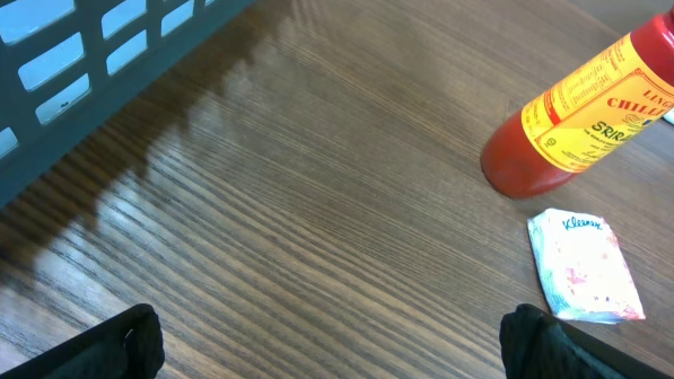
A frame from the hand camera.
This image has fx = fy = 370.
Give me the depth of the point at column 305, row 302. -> Somewhere near 19.5 centimeters.
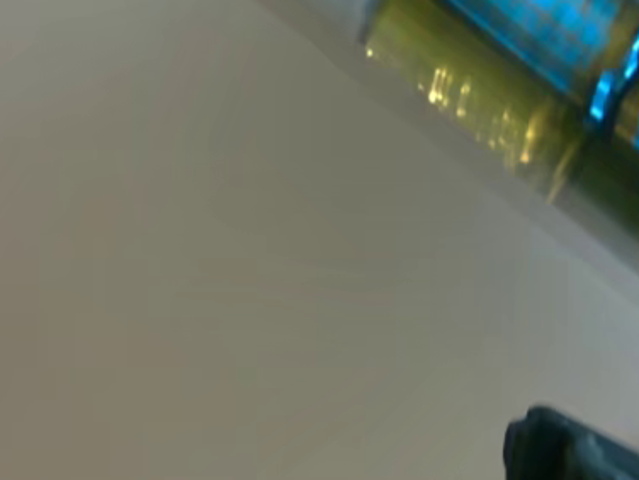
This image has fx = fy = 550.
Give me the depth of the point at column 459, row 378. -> Somewhere near 71.7 centimeters.
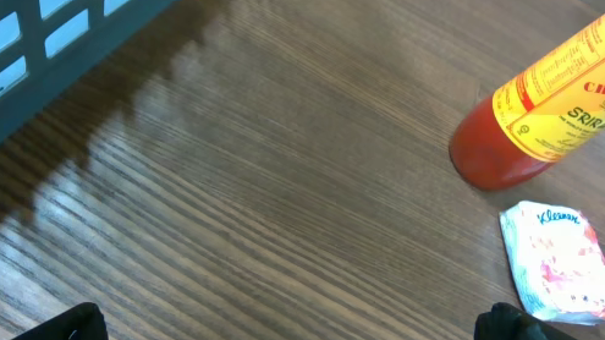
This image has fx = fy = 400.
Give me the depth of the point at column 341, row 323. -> Somewhere near 20.6 centimeters.
